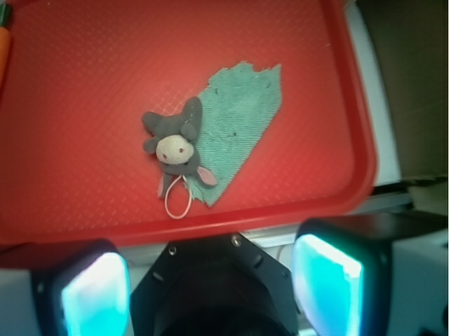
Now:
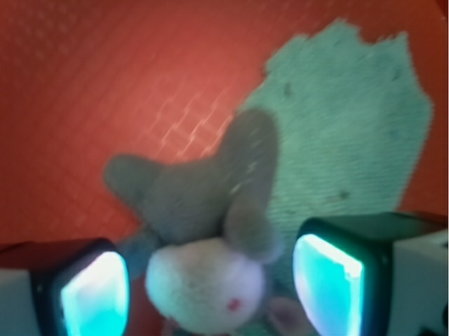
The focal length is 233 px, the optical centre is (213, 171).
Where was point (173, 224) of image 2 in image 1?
[166, 132]
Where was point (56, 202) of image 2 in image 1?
[119, 131]
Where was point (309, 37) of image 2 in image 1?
[228, 68]
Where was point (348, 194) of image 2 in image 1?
[236, 134]
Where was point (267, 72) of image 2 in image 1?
[208, 83]
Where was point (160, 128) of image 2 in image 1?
[163, 104]
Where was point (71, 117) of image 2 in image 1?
[126, 98]
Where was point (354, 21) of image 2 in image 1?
[252, 60]
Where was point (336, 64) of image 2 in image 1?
[239, 80]
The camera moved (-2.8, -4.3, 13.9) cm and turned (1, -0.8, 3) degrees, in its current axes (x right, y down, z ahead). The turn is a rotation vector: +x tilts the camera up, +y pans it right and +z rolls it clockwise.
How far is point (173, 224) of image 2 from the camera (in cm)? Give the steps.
In image 1: (166, 132)
Lens distortion: small
Without the rotation = (166, 132) rotated by (-1, 0.8, -3) degrees = (168, 139)
Disparity in y = 139 − 224 = -85 px
Pixels from centre = 139 − 171 = -32 px
Depth = (focal length × move down − pixels from centre × move ahead) / disparity = (233 × (-4.3) − (-32) × 13.9) / (-85) = (-1001.9 − (-444.8)) / (-85) = -557.1 / (-85) = 6.6 cm
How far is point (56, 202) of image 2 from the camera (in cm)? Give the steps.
In image 1: (119, 131)
Lens distortion: too large to triangulate
Depth by eye ≈ 8.9 cm
